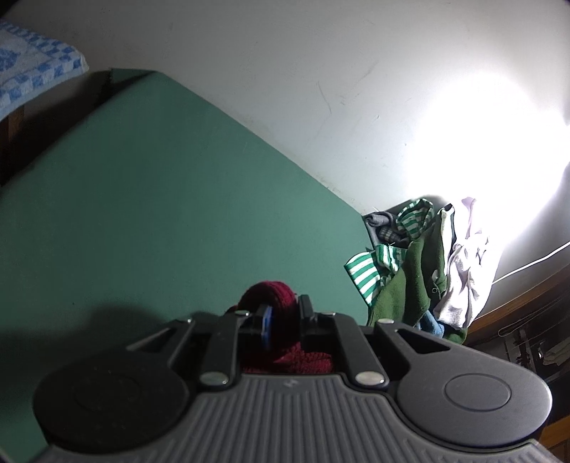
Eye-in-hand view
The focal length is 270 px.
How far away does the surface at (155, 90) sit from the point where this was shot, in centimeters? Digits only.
31.3

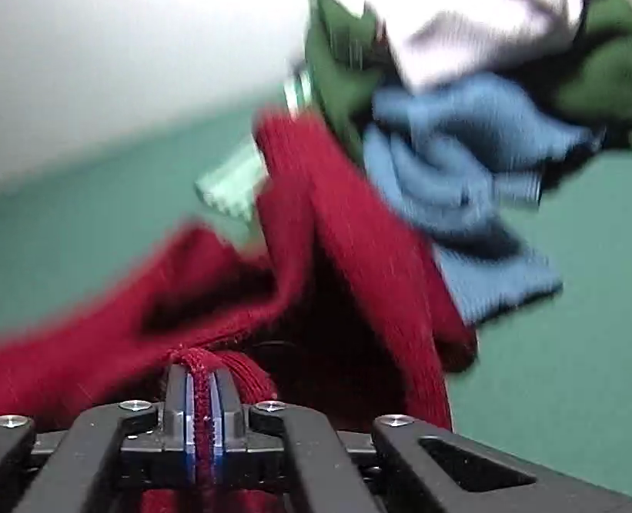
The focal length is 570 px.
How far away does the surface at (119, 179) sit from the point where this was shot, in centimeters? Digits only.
52.8

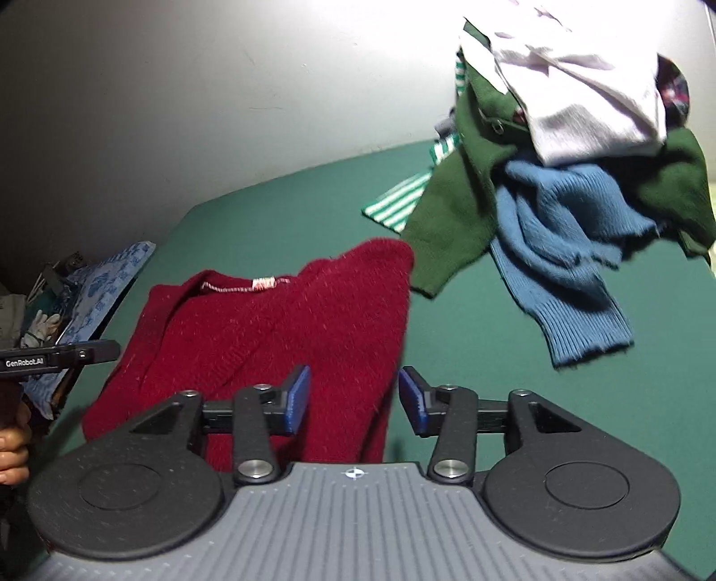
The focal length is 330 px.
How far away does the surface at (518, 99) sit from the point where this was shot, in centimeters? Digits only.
23.7

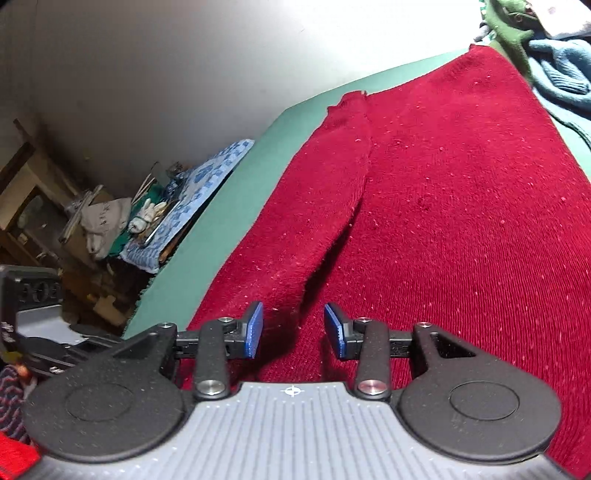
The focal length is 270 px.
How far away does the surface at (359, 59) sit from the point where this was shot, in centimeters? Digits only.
51.6

